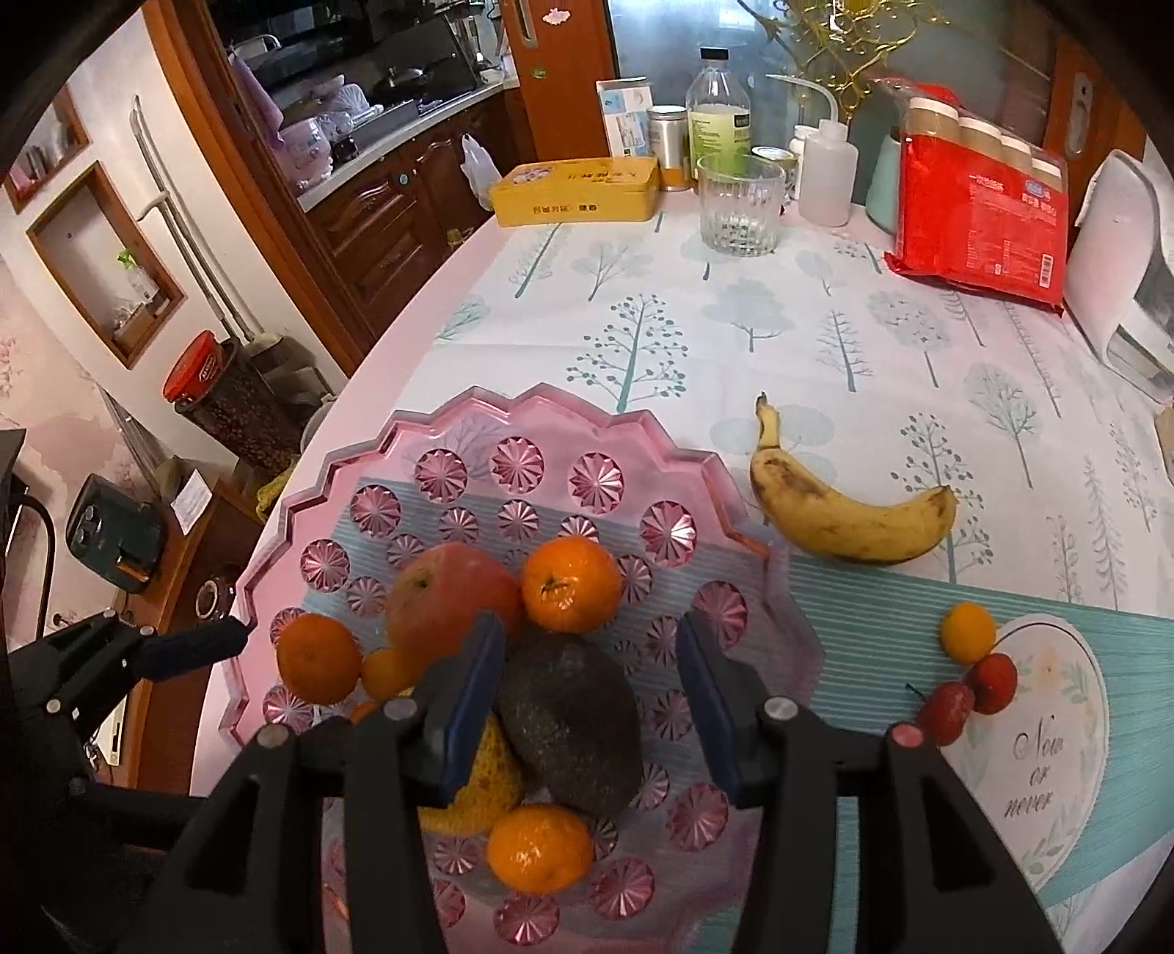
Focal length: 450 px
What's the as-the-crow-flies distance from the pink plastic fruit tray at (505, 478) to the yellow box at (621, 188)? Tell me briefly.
Estimated: 0.361 m.
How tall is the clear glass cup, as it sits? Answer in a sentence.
It stands 0.081 m high.
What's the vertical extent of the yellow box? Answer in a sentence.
I'd say 0.049 m.
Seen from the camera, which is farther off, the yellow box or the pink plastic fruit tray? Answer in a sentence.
The yellow box is deeper.
